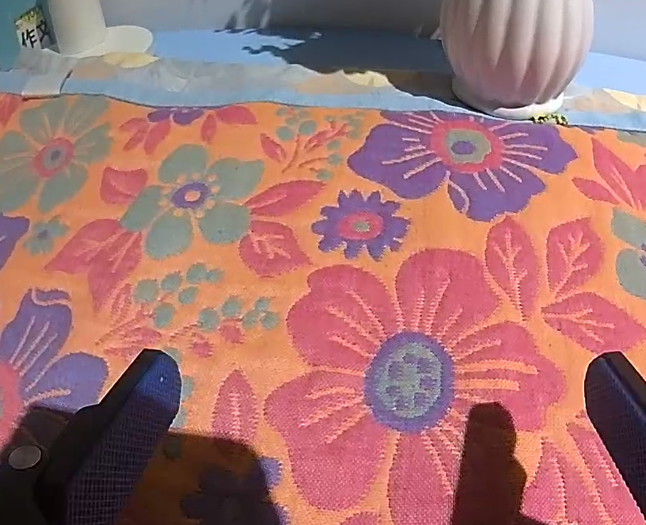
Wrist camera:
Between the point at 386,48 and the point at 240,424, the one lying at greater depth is the point at 386,48.
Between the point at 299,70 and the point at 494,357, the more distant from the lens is the point at 299,70.
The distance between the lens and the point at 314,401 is 15.3cm.
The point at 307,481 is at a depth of 13.4cm.
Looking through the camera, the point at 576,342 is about 15.6cm away.
